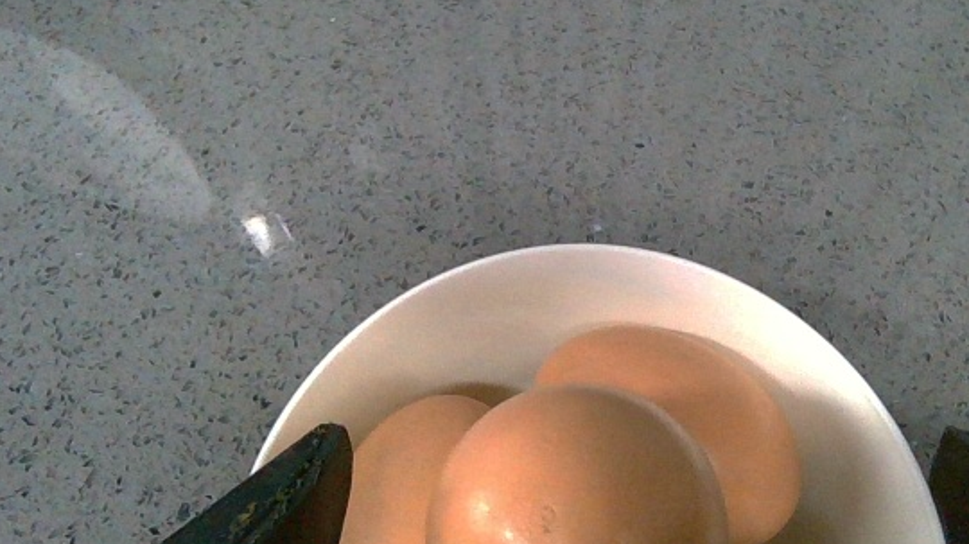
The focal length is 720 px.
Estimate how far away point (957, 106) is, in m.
0.24
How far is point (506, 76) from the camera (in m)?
0.24
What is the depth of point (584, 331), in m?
0.15
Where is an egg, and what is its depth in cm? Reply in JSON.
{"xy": [576, 523], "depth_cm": 8.4}
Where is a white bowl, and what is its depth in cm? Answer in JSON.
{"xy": [485, 324], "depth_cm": 14.5}
